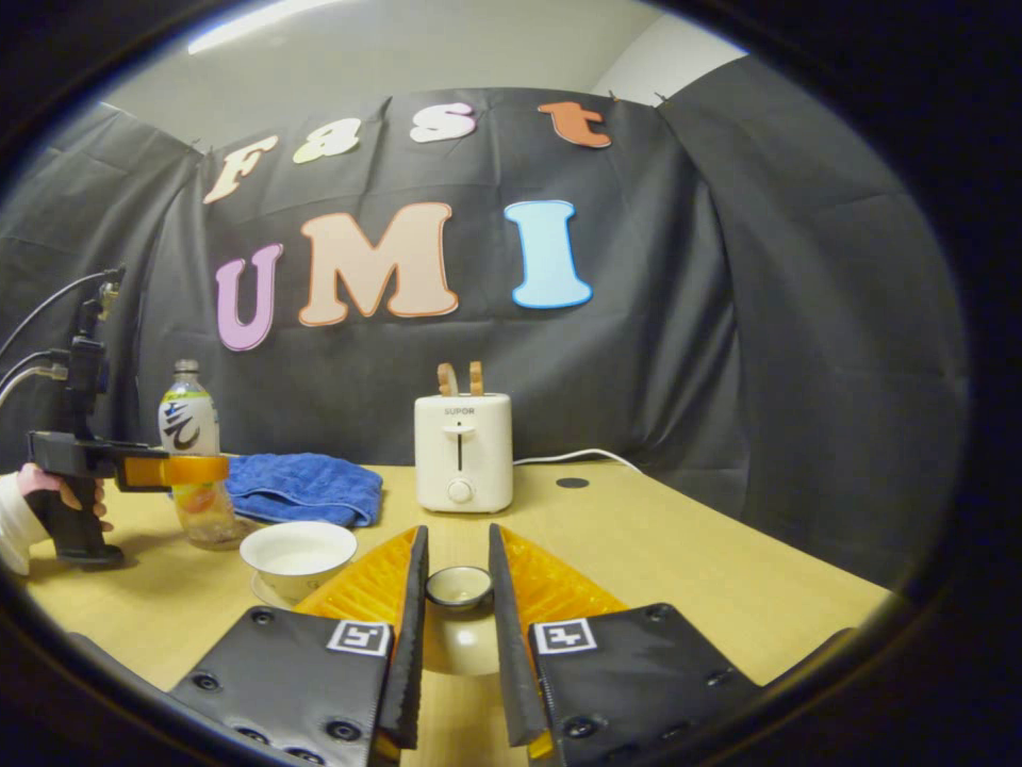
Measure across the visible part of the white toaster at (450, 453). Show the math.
Real size: about 13.4 cm
Edge pixels: (415, 454), (511, 452)
Size in the image = sqrt((511 - 415)^2 + (454 - 452)^2) = 96 px
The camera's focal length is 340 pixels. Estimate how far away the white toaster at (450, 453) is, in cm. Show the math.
Depth = focal length * real size / size in the image = 340 * 13.4 / 96 = 47.5 cm
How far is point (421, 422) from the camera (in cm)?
47.3
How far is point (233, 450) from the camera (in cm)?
83.1
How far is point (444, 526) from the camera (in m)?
0.414
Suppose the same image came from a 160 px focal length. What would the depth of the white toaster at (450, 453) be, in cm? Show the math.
Depth = focal length * real size / size in the image = 160 * 13.4 / 96 = 22.3 cm
